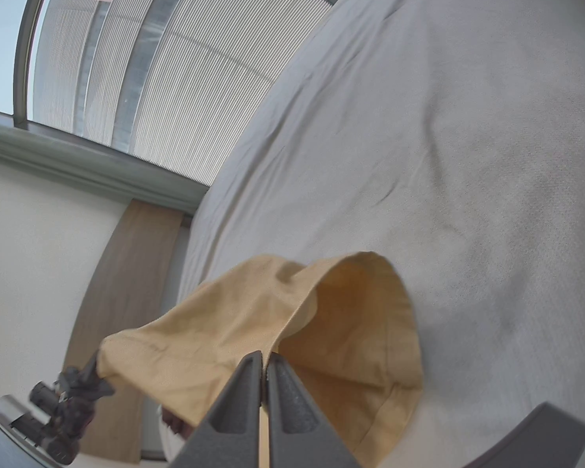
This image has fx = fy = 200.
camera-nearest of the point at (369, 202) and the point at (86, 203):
point at (369, 202)
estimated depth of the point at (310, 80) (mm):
456
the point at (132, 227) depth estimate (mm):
1048
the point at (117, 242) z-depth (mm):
931
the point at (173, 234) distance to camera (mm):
1206
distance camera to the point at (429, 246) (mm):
143
